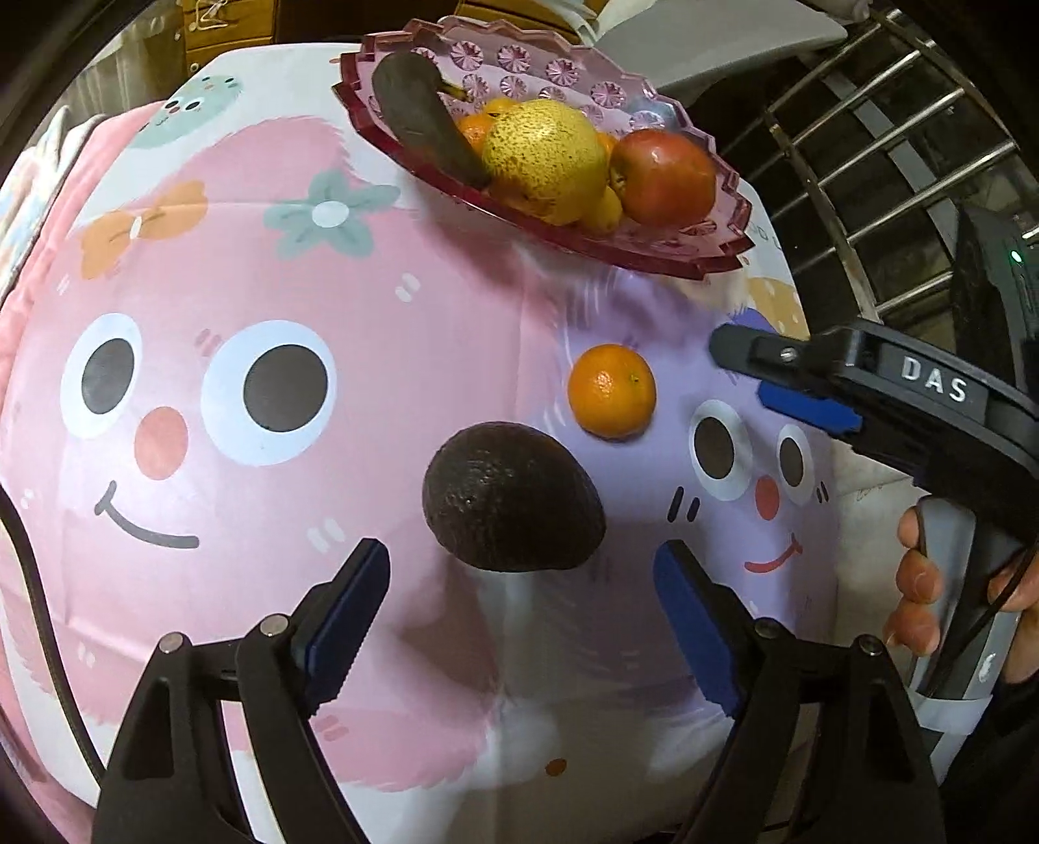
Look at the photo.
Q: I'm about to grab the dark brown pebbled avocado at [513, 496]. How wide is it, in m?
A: 0.065 metres.
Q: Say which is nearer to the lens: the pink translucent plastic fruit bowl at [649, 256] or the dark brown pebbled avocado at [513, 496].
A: The dark brown pebbled avocado.
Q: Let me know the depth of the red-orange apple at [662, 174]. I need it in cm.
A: 17.1 centimetres.
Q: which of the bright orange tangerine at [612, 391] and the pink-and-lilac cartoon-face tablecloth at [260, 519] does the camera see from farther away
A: The bright orange tangerine.
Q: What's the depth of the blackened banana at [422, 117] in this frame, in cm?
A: 13.2 centimetres.
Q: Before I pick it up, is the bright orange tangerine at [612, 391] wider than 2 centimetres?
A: Yes.
